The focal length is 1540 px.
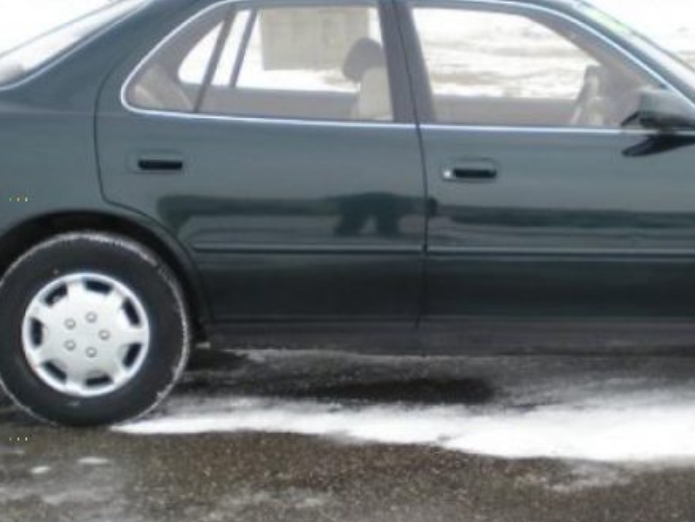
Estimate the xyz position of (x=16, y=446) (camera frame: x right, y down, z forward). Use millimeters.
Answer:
(-1077, 603, 5145)

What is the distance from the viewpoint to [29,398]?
17.2 ft

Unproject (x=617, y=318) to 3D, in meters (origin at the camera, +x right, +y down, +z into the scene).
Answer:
(0.92, 0.20, 5.19)

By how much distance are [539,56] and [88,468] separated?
6.79ft

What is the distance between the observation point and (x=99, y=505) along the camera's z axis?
4566mm

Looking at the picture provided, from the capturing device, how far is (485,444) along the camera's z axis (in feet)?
16.7

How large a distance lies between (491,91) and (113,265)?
146 centimetres

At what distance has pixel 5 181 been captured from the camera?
518 cm

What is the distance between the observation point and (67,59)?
17.4 feet

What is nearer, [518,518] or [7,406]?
[518,518]

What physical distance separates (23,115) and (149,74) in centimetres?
44

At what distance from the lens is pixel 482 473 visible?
481 cm

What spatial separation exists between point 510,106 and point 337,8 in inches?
27.4

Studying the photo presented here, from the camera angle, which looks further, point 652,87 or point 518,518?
point 652,87

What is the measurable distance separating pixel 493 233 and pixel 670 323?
0.69 metres

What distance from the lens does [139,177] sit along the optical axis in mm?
5176

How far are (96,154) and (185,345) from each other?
70cm

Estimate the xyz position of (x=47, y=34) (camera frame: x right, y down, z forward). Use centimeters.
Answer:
(-112, -85, 584)

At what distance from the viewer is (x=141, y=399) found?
17.2 ft

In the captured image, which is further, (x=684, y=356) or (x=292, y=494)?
(x=684, y=356)

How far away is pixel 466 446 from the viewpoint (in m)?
5.08
